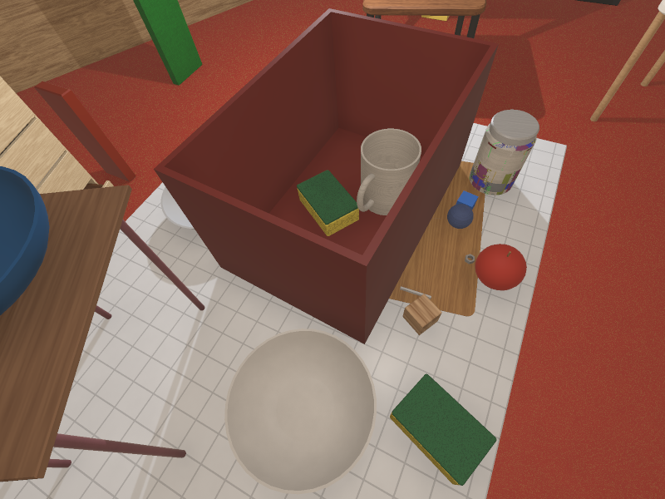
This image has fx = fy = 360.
Along the camera's viewing axis, the jar at (504, 151) is 530 mm out.
In camera coordinates, pixel (27, 356) has a depth of 259 mm.
The ball at (460, 216) appears at a camera distance of 553 mm.
